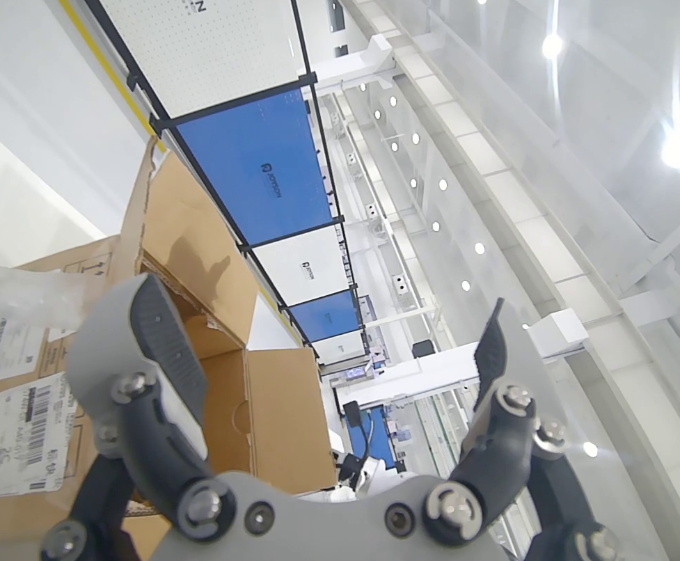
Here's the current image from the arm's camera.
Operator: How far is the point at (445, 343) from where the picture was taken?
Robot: From where the picture was taken, the point at (445, 343) is about 22.6 ft away.
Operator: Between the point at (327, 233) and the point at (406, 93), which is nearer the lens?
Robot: Of the point at (406, 93) and the point at (327, 233), the camera is closer to the point at (327, 233).
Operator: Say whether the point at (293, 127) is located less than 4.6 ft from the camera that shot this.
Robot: no
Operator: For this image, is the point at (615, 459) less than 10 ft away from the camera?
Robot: no
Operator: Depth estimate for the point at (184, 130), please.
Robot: The distance between the camera and the point at (184, 130) comes out to 7.7 ft.
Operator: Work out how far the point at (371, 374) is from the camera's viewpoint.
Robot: From the viewpoint of this photo, the point at (371, 374) is 21.2 ft away.
